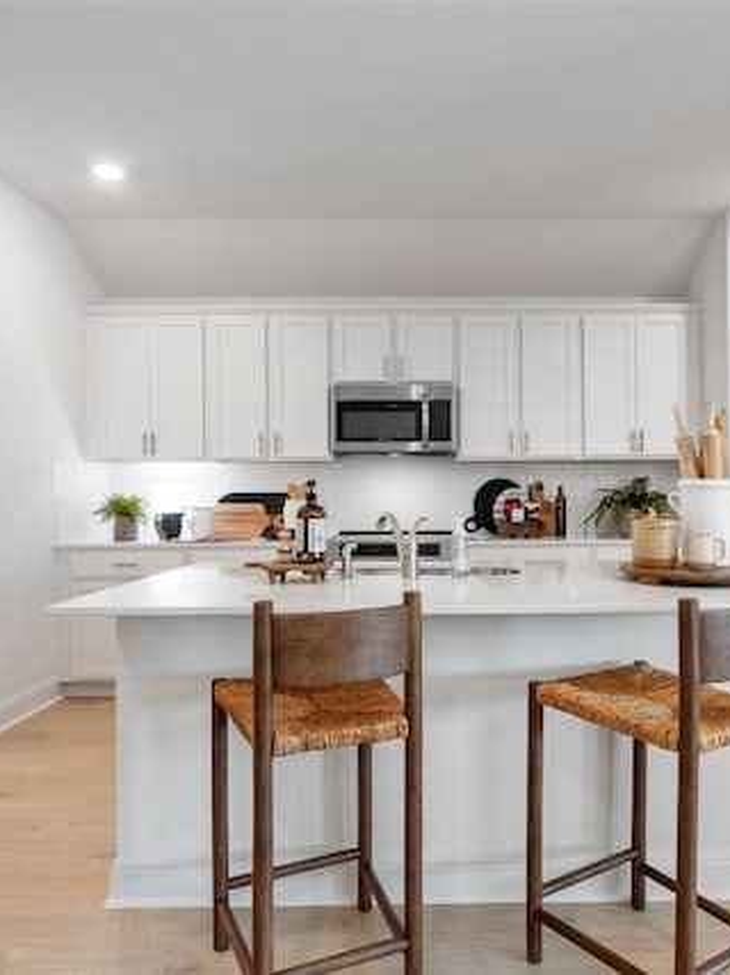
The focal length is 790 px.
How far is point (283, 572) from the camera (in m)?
2.365
